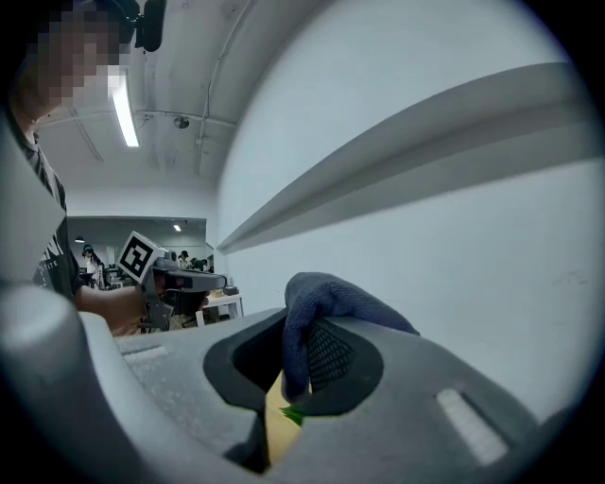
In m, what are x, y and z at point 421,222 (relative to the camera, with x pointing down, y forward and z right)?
(-0.041, 0.313, 0.327)

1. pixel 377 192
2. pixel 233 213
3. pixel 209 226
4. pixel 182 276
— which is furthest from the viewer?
pixel 209 226

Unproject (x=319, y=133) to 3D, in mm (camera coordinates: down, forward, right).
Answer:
(-326, 385, 61)

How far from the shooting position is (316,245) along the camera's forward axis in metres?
0.64

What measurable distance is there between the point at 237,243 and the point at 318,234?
4.605 feet

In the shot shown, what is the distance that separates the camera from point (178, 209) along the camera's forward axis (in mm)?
2336

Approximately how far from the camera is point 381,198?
1.322 feet

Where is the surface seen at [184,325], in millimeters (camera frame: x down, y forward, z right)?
(1699, 2047, -2213)

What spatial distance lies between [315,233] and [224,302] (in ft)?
5.11

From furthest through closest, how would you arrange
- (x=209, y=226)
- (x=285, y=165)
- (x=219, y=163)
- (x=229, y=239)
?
(x=209, y=226)
(x=219, y=163)
(x=229, y=239)
(x=285, y=165)

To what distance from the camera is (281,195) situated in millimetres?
604

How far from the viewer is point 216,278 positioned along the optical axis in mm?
233

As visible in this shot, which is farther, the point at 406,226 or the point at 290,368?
the point at 406,226

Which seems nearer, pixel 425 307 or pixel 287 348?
pixel 287 348

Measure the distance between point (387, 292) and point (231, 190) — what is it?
5.142 ft

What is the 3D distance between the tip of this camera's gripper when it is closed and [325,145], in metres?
0.42

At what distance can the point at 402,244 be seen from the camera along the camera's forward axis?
35.6cm

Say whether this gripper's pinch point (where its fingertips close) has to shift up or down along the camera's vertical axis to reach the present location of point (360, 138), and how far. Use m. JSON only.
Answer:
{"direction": "up", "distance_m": 0.297}

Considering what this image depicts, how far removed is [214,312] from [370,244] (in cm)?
326.7

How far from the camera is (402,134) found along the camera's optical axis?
263 millimetres

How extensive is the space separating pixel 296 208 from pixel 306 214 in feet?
0.32

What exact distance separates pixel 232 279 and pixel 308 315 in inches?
91.59

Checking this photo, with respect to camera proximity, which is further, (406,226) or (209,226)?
(209,226)

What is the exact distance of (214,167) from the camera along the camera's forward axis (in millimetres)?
2481

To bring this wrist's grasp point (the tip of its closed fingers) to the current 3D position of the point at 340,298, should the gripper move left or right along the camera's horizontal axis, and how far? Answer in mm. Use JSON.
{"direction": "right", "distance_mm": 34}

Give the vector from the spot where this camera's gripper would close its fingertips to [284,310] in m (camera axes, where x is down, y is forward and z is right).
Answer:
(0.000, -0.010, -0.004)

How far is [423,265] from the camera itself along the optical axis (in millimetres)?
307
